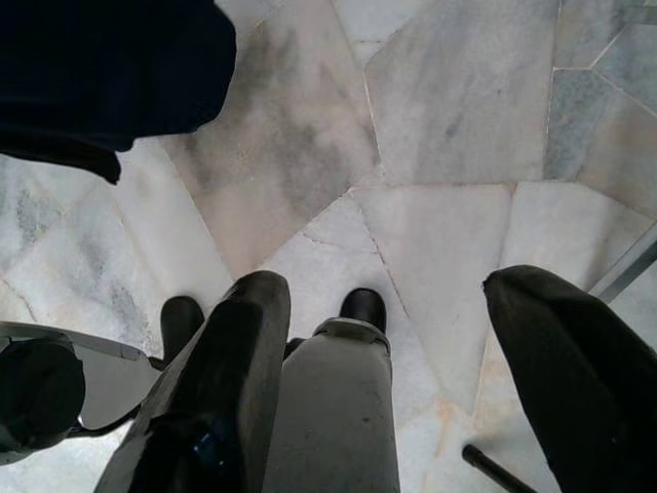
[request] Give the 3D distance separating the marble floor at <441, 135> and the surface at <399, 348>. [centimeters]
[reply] Straight line: 32.6 cm.
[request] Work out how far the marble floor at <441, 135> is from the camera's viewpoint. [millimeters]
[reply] About 619 mm from the camera.
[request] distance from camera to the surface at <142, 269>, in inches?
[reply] About 26.2 in from the camera.
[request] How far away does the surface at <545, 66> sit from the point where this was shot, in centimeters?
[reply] 60.8 cm or so.
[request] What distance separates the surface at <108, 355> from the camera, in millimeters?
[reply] Its depth is about 373 mm.
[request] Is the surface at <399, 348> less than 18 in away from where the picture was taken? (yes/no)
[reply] no
